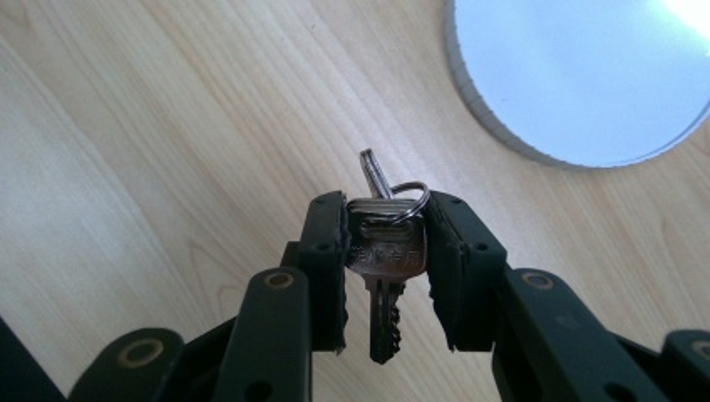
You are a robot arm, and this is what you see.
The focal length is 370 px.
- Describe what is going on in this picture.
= A robot gripper is holding keys on a small metal ring above a pale wood-grain surface. Part of a round, light-coloured object with a ridged edge is also in view, with a bright reflection on it.
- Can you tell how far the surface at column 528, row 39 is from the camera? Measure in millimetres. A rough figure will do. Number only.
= 202
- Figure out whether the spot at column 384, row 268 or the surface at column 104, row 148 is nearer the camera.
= spot at column 384, row 268
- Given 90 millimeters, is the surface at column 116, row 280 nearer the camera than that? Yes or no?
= No.
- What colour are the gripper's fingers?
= Black.
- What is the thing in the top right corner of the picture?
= It is a round, flat, pale bluish-white object with a ridged edge, like a lid.
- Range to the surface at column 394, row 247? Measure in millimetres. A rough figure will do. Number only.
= 101
